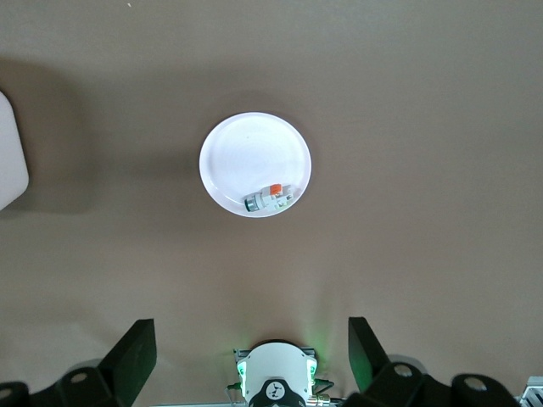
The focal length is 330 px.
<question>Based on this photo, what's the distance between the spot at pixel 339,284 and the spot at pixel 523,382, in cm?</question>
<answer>58.5 centimeters.</answer>
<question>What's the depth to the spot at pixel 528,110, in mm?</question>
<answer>518 millimeters.</answer>
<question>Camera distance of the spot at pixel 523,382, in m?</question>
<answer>0.819 meters.</answer>
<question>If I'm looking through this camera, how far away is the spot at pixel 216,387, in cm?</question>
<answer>83.0 centimeters.</answer>
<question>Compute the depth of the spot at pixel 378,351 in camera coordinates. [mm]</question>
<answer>117 millimeters.</answer>
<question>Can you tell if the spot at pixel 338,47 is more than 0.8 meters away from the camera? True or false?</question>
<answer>False.</answer>
